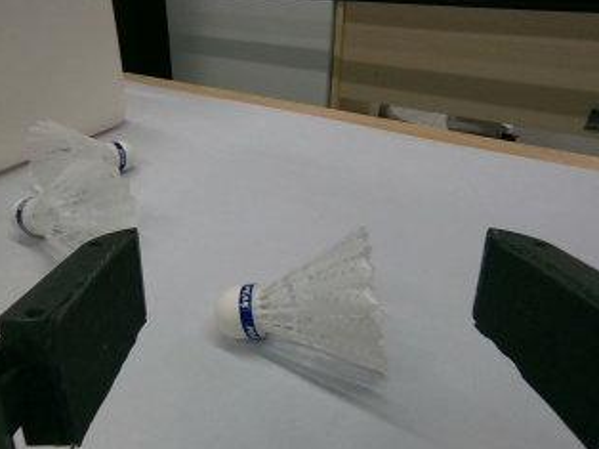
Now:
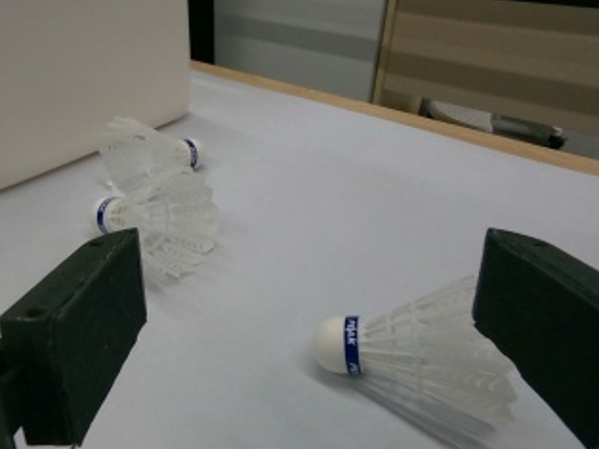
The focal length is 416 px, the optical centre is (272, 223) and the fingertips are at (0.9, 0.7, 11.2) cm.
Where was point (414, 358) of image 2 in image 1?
[301, 312]
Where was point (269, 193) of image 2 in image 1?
[197, 188]
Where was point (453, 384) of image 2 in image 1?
[333, 333]
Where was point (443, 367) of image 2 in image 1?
[325, 317]
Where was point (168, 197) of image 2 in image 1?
[90, 194]
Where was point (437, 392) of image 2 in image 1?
[324, 344]
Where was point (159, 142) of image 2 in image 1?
[85, 145]
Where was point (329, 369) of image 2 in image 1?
[232, 337]
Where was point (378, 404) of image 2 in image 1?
[277, 364]
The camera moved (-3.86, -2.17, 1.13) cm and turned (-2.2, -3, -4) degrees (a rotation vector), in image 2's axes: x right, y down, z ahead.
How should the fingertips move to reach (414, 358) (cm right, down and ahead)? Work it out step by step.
Match in image 1: (301, 312)
Lens distortion: small
With the camera's turn undone = (301, 312) rotated by (2.2, 3, 4) degrees = (317, 298)
Shift in x = 317 − 414 = -97 px
Pixels from centre = 317 − 272 = 45 px
Depth = (focal length × move right − pixels from centre × move ahead) / shift = (416 × (-3.86) − 45 × 1.13) / (-97) = (-1605.76 − 50.85) / (-97) = -1656.61 / (-97) = 17.1 cm
Right of the camera = (x − centre x) × depth / focal length = (414 − 272) × 17.1 / 416 = 5.8 cm
Down from the camera = (y − centre y) × depth / focal length = (358 − 223) × 17.1 / 416 = 5.5 cm
From the fingertips = (right, down, depth) − fingertips = (5.8, 5.5, 17.1) − (0.9, 0.7, 11.2) = (4.9, 4.8, 5.9) cm
Is that point where the fingertips would close? no
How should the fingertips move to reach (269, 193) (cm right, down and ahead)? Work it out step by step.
Match in image 1: (197, 188)
Lens distortion: small
With the camera's turn undone = (197, 188) rotated by (2.2, 3, 4) degrees = (222, 168)
Shift in x = 222 − 269 = -47 px
Pixels from centre = 222 − 272 = -50 px
Depth = (focal length × move right − pixels from centre × move ahead) / shift = (416 × (-3.86) − (-50) × 1.13) / (-47) = (-1605.76 − (-56.5)) / (-47) = -1549.26 / (-47) = 33.0 cm
Right of the camera = (x − centre x) × depth / focal length = (269 − 272) × 33.0 / 416 = -0.2 cm
Down from the camera = (y − centre y) × depth / focal length = (193 − 223) × 33.0 / 416 = -2.4 cm
From the fingertips = (right, down, depth) − fingertips = (-0.2, -2.4, 33.0) − (0.9, 0.7, 11.2) = (-1.1, -3.1, 21.8) cm
Is that point where the fingertips would close? no
